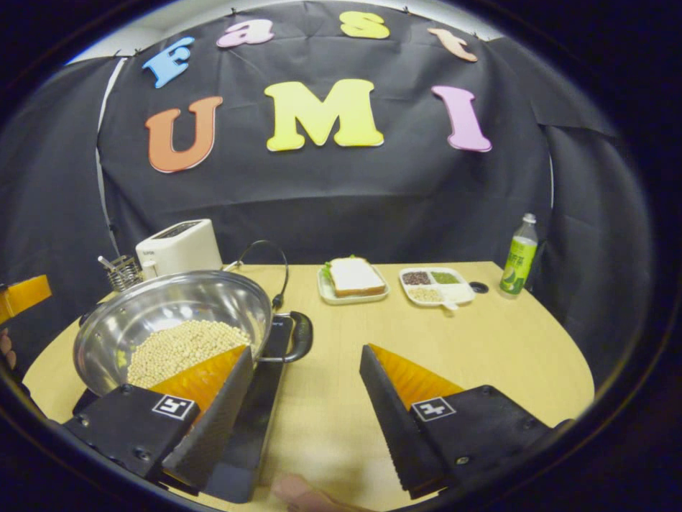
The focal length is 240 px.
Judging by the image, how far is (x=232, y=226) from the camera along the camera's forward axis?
0.699m

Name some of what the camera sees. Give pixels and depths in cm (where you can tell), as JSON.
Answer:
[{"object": "smooth wooden table", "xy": [455, 341], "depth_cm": 34.3}, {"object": "flat black induction cooktop", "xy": [248, 420]}]

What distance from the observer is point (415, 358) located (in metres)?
0.319

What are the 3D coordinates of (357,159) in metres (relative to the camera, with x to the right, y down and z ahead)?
(0.060, -0.335, 0.656)

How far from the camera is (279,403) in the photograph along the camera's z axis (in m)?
0.237

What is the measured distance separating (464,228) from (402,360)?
759 mm

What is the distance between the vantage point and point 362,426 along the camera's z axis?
0.669 feet

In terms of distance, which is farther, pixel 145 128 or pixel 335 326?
pixel 145 128

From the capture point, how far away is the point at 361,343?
0.360m

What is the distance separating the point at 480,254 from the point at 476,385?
2.166 feet

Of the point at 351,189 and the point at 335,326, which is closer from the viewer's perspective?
the point at 335,326

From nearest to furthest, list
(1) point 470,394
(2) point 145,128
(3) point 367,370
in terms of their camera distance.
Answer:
(1) point 470,394 < (3) point 367,370 < (2) point 145,128

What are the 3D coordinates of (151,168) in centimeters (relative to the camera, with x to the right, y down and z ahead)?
(-64.2, -36.0, 54.9)

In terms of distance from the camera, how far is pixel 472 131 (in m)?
0.588

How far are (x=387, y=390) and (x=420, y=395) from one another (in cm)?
1.6

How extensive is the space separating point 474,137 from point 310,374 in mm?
879

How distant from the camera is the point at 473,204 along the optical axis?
70.2cm

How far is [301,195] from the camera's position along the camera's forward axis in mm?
684
